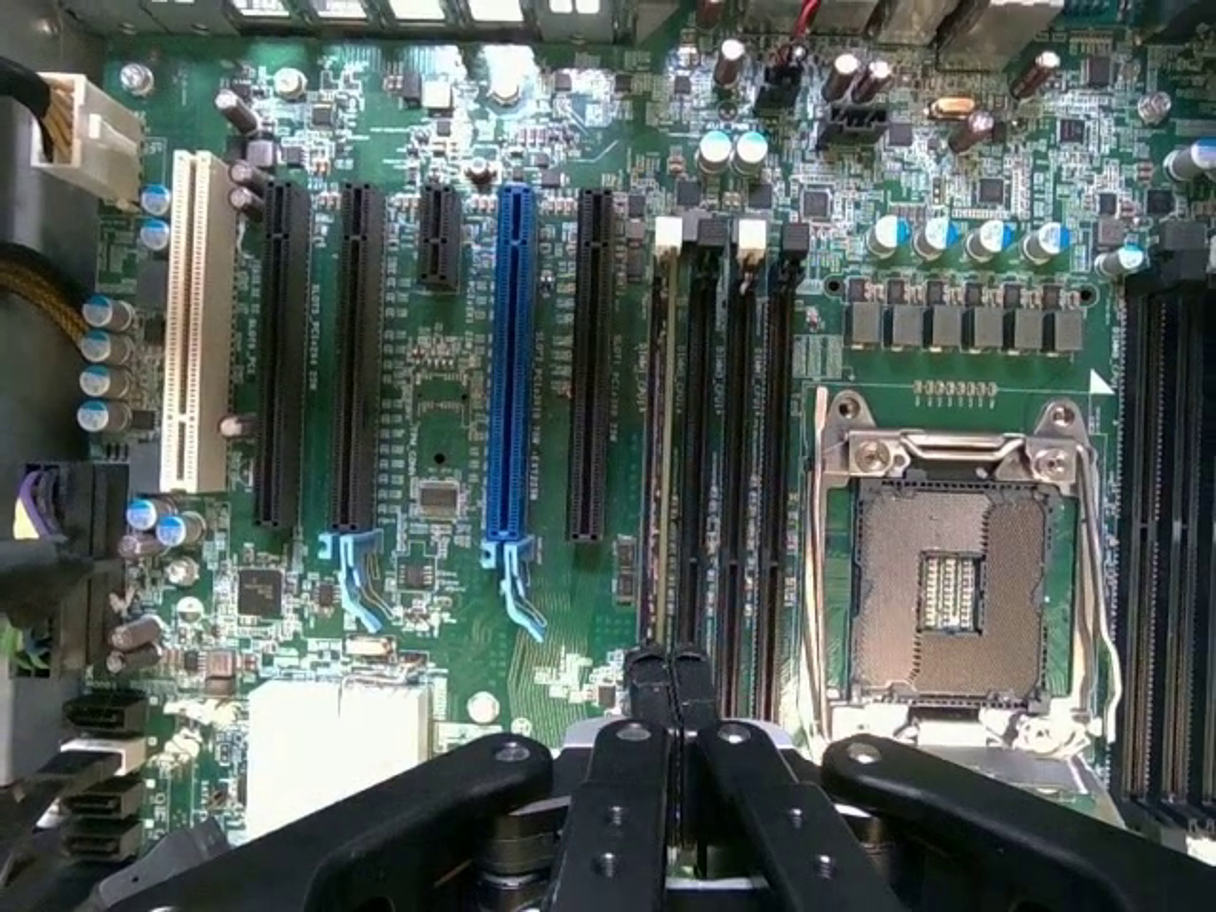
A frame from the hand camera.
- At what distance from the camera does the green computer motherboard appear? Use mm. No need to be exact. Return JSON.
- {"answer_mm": 196}
